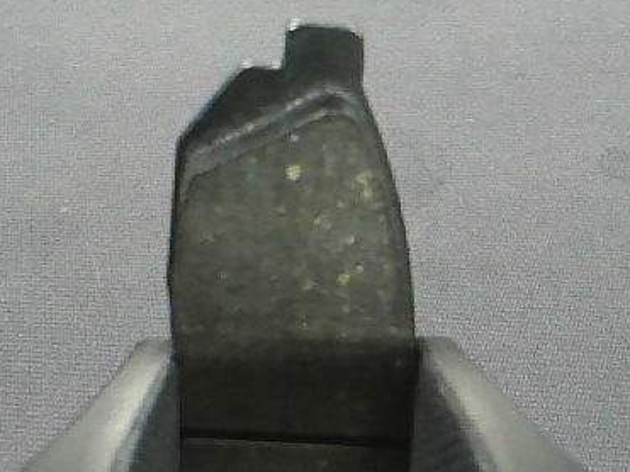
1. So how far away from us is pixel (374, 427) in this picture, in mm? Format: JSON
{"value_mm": 121}
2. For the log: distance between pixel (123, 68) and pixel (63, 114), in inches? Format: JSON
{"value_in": 1.9}
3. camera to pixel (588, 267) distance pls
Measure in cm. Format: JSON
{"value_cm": 37.4}
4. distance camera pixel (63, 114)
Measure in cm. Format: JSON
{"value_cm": 46.0}
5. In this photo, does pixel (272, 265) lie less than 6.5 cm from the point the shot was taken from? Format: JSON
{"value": false}
